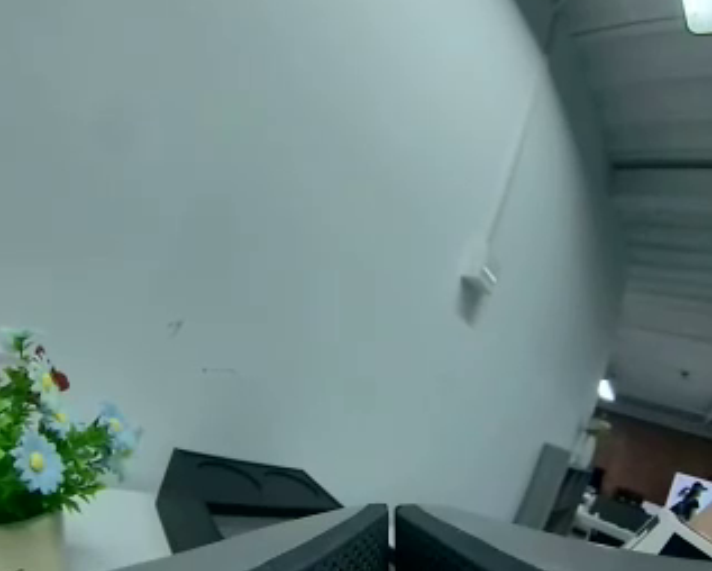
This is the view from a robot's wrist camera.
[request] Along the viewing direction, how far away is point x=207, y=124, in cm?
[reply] 39.9
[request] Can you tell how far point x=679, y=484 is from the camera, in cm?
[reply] 304.3
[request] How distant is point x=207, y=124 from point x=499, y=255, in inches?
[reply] 28.4
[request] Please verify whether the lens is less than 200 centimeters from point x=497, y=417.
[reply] Yes.
